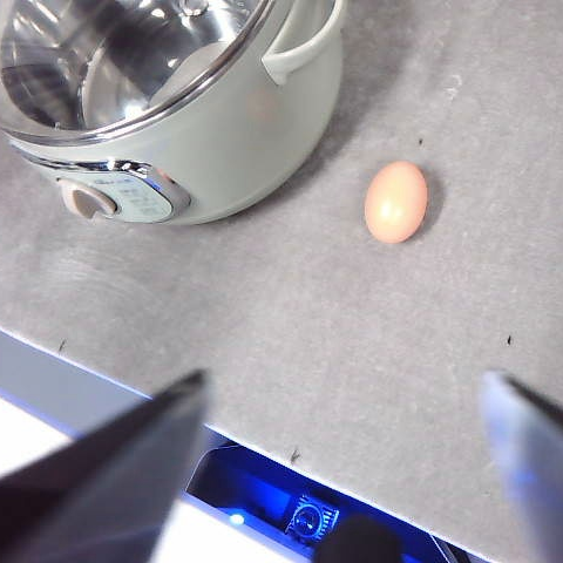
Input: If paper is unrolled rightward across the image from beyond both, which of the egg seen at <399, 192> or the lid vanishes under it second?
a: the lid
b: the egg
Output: b: the egg
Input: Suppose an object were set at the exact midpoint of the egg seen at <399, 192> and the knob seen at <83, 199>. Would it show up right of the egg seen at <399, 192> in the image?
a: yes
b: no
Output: b: no
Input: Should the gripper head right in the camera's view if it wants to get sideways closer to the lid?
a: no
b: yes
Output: a: no
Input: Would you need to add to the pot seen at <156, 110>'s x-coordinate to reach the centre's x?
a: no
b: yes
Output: b: yes
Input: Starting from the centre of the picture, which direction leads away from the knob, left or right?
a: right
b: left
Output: a: right
